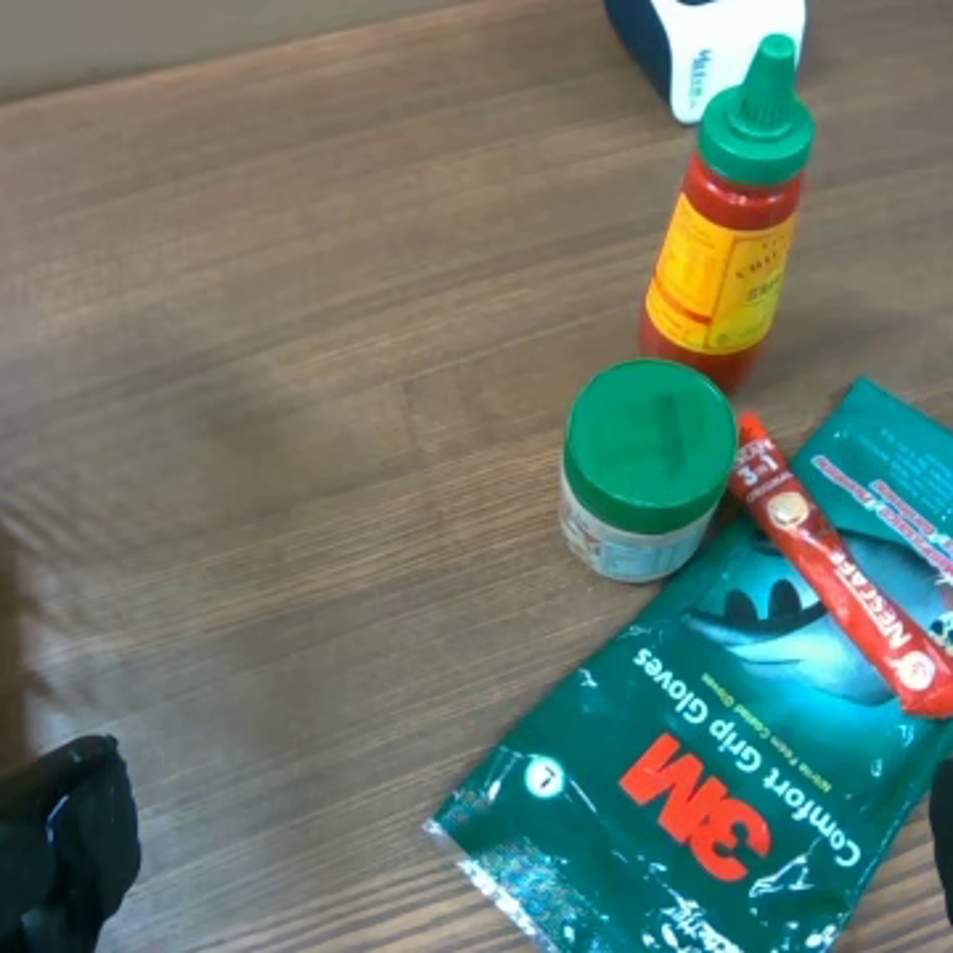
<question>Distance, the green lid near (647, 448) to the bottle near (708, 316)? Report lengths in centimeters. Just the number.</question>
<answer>7.9</answer>
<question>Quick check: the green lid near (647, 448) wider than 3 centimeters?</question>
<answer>yes</answer>
